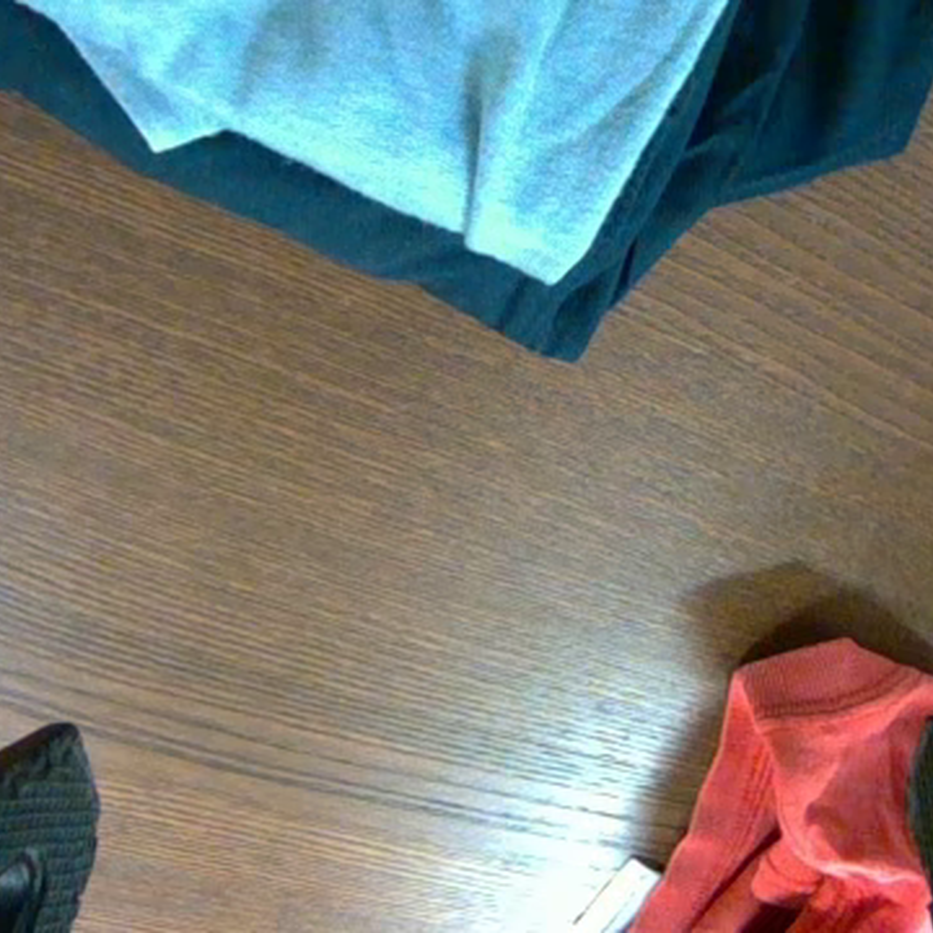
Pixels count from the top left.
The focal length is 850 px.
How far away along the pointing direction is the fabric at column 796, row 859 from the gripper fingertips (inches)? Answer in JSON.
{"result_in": 4.1}
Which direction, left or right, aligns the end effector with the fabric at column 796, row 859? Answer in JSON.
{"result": "right"}
